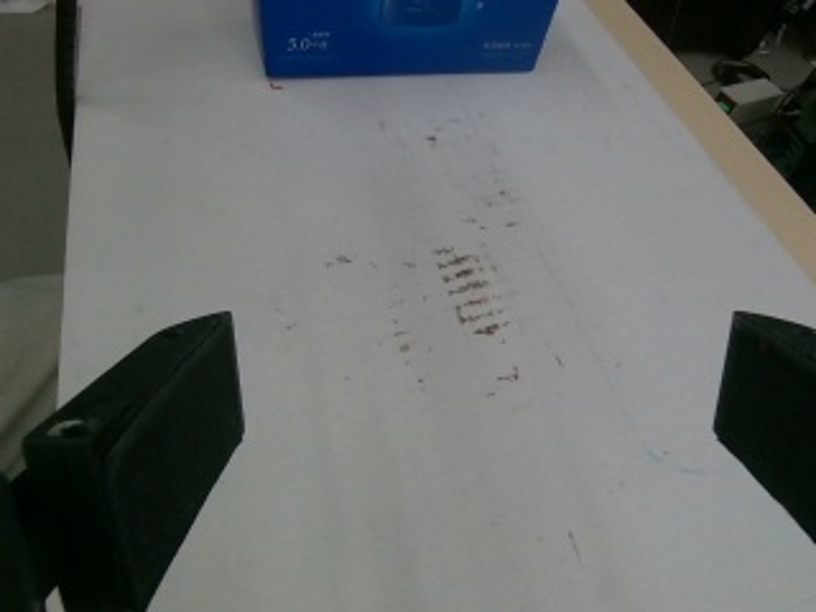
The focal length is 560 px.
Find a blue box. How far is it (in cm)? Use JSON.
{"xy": [325, 36], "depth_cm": 43.7}
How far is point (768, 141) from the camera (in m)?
1.50
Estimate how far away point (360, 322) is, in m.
0.34
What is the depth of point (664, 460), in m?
0.31
